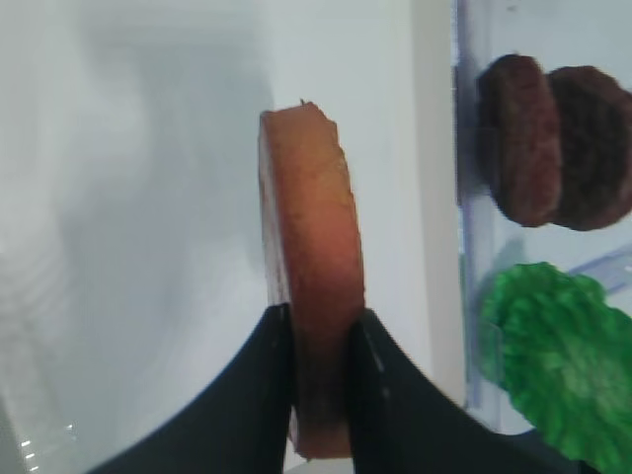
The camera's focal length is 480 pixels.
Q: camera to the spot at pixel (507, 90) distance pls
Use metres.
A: Roughly 0.235m.
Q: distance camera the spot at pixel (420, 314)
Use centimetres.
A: Roughly 30.9cm.
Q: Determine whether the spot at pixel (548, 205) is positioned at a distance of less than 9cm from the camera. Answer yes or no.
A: No.
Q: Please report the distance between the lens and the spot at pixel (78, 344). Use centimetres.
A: Roughly 22.9cm.
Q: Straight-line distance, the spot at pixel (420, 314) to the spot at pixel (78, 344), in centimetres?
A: Roughly 19.5cm.
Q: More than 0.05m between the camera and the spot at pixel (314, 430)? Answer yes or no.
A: Yes.
